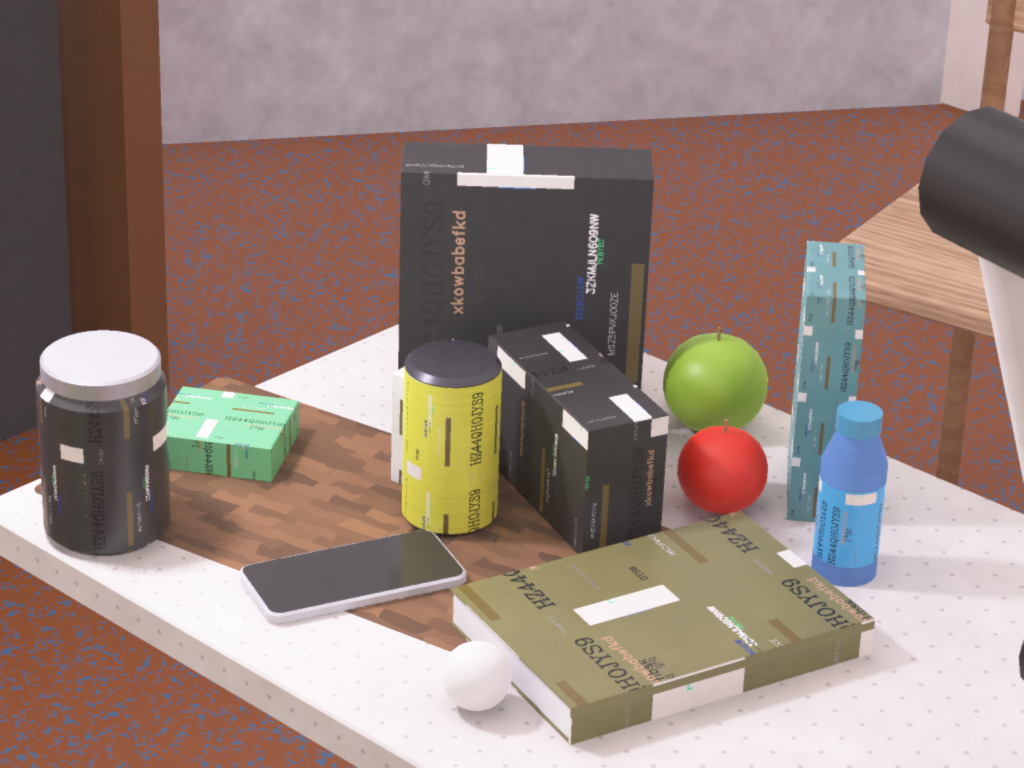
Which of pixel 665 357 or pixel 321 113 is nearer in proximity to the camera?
pixel 665 357

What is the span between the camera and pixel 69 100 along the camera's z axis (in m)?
3.395

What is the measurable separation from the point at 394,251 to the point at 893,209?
1.128 meters

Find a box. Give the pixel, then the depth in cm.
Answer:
[579, 438], 181.5 cm

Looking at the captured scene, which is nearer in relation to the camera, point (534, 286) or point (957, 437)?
point (534, 286)

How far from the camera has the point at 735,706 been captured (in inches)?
66.74

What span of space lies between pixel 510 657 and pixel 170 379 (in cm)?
194.5

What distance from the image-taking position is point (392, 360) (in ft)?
6.895

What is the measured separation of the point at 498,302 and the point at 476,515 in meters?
0.179

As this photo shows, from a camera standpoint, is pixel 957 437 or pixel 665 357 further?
pixel 665 357

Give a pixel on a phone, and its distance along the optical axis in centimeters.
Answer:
(351,576), 180.0 centimeters

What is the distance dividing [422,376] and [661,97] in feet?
8.832

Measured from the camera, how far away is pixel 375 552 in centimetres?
182.9

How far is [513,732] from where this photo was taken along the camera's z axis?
166.2 centimetres

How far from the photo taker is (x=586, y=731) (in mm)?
1653

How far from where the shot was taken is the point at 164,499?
1.837 metres

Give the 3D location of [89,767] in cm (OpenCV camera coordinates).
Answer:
(-43.6, 39.6, 281.3)

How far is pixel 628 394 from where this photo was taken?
1848mm

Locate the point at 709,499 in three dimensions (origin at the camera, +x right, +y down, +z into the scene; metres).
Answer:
(0.137, 0.080, 1.882)
